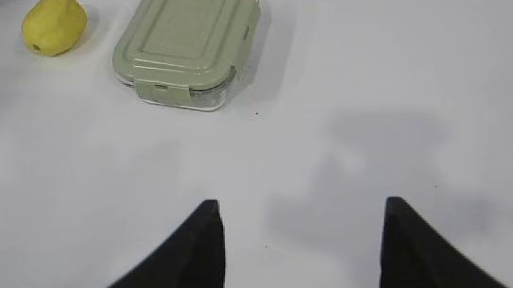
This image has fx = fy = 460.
Query: How far must I translate sideways so my jaws align with the lunch box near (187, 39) in meters? Tell me briefly.
Result: 0.091 m to the left, roughly.
Query: The lunch box: still ahead of the fingertips after they advance 0.67 m in the direction they face?
Result: no
